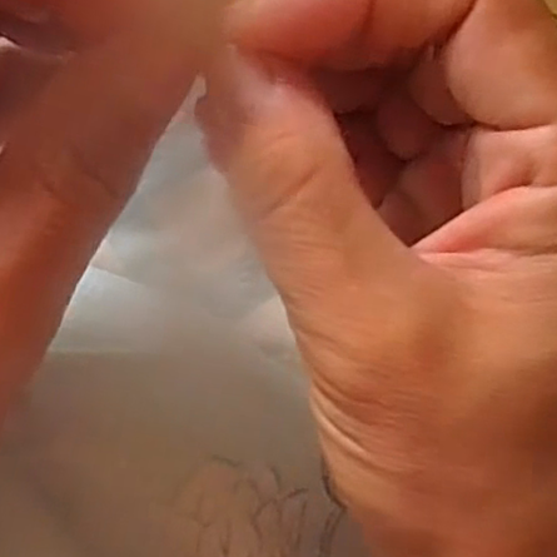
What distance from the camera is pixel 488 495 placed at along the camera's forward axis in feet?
0.423

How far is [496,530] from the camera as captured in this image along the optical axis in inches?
5.11

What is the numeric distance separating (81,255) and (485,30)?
2.97 inches

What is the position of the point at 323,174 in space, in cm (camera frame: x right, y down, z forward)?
(0.7, -1.7, 13.0)

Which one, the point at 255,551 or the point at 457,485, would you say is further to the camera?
the point at 255,551

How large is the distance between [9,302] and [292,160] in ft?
0.161

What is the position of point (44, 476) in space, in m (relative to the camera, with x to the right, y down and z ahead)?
(-0.050, 0.042, 0.185)

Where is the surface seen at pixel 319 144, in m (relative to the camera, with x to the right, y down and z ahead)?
(0.007, -0.022, 0.132)

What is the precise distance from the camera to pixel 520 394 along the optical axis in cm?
12.7

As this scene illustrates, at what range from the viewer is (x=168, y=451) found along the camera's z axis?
0.623 ft

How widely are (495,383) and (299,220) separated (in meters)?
0.039

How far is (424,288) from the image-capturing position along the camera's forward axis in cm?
12.9

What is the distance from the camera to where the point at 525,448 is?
128mm

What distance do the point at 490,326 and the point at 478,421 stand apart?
0.048 feet

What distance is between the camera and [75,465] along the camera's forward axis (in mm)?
187

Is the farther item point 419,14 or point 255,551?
point 255,551

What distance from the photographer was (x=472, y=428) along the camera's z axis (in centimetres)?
12.8

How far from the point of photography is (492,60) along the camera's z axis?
127mm
